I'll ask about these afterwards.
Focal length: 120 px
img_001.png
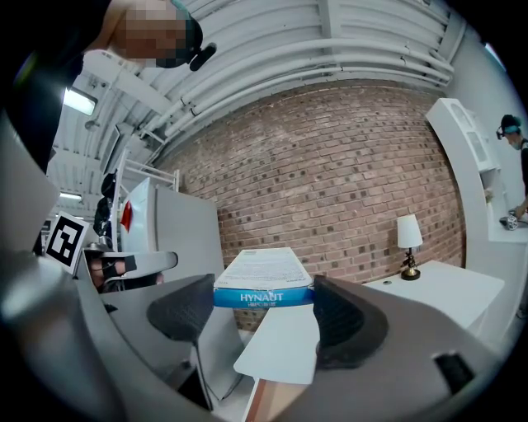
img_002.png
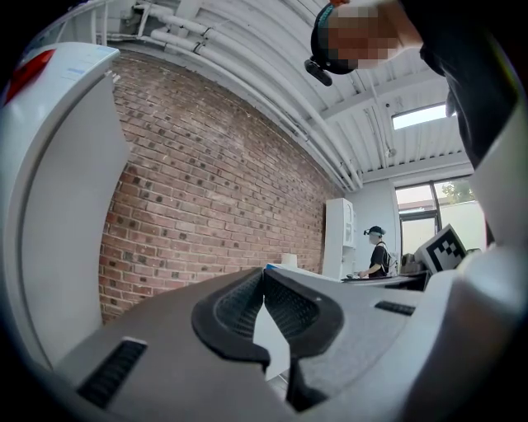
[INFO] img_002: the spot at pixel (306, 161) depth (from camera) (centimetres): 162.5
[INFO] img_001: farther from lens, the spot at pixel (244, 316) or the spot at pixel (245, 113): spot at pixel (245, 113)
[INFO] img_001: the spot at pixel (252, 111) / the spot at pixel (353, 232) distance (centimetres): 136.4
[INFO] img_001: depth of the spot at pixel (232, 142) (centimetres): 104.7
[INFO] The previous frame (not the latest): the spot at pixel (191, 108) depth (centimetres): 93.1
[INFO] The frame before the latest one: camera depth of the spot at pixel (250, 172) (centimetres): 95.1
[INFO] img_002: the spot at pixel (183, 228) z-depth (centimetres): 64.3
